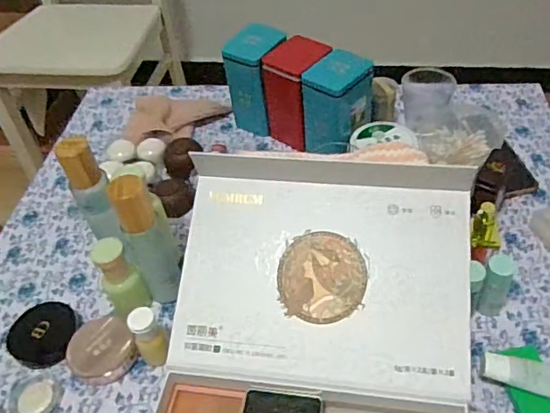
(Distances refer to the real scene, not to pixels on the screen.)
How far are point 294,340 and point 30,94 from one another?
128.1 centimetres

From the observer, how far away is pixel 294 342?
19.55 inches

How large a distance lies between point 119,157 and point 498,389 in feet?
1.91

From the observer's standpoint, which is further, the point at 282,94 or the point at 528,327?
the point at 282,94

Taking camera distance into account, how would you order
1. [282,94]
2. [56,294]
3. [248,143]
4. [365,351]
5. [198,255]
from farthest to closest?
1. [248,143]
2. [282,94]
3. [56,294]
4. [198,255]
5. [365,351]

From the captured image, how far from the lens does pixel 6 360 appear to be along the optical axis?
57.8cm

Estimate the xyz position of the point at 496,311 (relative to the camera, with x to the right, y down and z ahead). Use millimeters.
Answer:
(245, 116, 562)

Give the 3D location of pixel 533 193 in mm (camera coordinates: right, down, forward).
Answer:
(349, -18, 679)

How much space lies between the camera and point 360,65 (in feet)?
2.21

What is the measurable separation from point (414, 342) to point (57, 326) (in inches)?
14.98

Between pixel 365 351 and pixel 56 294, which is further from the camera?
pixel 56 294

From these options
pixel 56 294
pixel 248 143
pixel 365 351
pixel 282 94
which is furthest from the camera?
pixel 248 143

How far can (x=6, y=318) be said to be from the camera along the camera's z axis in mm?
616

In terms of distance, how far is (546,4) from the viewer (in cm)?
179.9

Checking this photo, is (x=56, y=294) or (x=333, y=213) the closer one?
(x=333, y=213)

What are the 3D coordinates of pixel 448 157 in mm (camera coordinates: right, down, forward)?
(226, -64, 656)

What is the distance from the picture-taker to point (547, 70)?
181.9cm

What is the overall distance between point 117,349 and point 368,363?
26.7 centimetres

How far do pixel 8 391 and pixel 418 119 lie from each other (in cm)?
59.4

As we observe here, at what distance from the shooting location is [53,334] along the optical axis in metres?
0.57

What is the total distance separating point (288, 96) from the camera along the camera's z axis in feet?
2.35

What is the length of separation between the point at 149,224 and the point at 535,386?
0.40 meters

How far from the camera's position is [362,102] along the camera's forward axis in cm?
69.4
